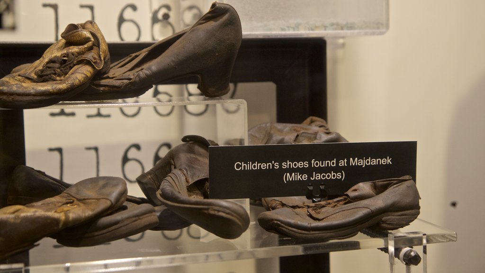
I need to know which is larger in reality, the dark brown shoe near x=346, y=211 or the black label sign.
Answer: black label sign
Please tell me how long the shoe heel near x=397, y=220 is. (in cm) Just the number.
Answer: 5.1
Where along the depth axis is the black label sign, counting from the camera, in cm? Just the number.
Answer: 74.7
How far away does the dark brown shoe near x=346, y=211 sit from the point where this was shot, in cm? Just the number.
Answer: 71.8
